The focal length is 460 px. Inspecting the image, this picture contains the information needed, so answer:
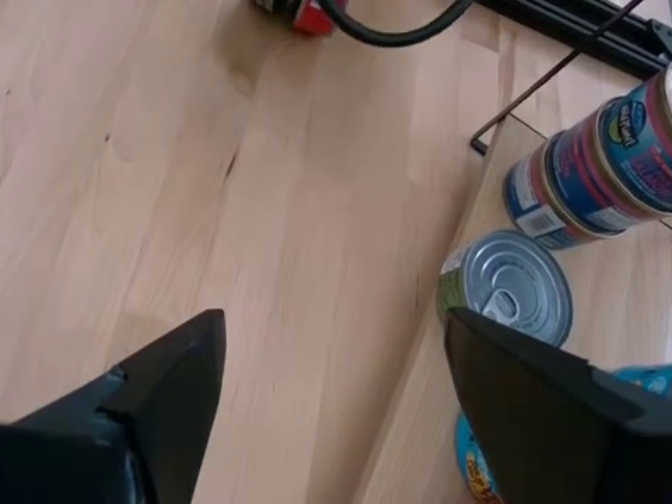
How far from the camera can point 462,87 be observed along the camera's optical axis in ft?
1.493

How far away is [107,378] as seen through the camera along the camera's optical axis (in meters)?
0.066

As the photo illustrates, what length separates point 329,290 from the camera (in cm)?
33.8

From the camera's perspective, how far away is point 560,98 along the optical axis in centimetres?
50.6

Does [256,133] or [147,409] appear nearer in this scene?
[147,409]

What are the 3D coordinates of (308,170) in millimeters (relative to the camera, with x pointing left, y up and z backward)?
(23, 65, -362)

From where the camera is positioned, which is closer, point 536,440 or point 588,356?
point 536,440

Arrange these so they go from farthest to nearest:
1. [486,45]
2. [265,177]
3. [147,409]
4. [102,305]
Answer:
[486,45] > [265,177] > [102,305] > [147,409]

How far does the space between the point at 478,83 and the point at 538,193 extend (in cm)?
17.7

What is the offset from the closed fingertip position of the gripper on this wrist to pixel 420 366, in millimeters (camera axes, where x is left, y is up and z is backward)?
(-53, -55, -189)

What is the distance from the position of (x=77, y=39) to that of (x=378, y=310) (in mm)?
304

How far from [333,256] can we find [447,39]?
27.6cm

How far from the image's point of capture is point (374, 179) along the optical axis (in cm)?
38.2

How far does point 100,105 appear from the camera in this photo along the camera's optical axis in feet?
1.029

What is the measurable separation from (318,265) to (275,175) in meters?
0.077

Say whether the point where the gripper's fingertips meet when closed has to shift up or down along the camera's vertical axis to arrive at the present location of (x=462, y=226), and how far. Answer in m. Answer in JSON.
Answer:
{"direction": "up", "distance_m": 0.038}

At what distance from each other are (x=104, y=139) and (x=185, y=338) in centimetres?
28.0

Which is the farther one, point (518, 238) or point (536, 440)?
point (518, 238)

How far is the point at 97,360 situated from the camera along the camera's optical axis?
0.265 metres

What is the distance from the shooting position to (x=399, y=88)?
424mm

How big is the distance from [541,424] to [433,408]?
23.0 cm

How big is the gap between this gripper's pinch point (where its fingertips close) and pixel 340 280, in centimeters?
23.3

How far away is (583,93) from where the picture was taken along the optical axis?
1.718 ft

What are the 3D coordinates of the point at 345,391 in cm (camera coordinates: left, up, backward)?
(-0.6, -9.7, -31.9)

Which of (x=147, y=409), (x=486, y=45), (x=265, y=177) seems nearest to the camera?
(x=147, y=409)

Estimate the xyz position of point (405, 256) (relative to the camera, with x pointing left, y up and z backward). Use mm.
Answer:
(-54, -4, -371)

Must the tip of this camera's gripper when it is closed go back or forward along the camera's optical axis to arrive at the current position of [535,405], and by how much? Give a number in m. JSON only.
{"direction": "back", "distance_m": 0.032}
